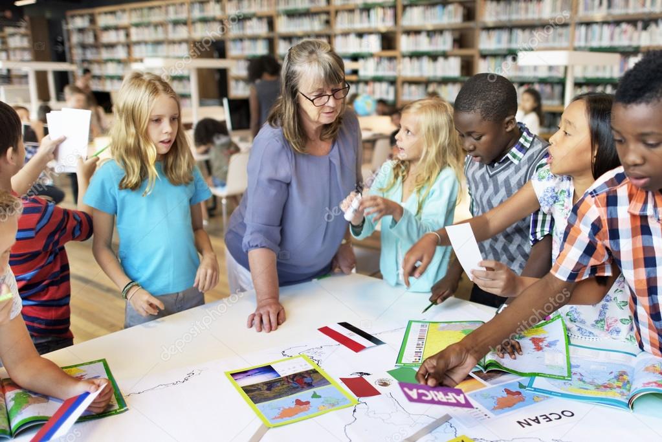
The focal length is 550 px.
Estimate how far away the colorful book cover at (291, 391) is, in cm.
114.6
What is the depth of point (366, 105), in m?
6.691
